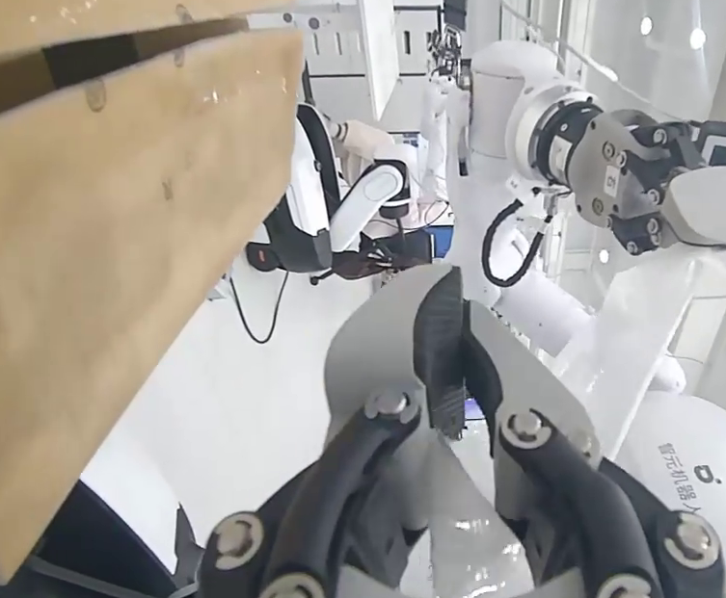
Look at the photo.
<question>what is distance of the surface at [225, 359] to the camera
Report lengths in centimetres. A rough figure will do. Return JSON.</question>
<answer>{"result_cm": 218}</answer>
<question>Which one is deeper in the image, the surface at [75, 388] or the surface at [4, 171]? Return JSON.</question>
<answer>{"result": "surface at [75, 388]"}</answer>
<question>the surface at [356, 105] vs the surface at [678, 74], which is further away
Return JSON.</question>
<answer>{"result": "surface at [678, 74]"}</answer>
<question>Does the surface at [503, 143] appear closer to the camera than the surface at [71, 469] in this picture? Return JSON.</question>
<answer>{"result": false}</answer>
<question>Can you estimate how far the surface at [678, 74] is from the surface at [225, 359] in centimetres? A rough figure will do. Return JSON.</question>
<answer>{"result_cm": 553}</answer>
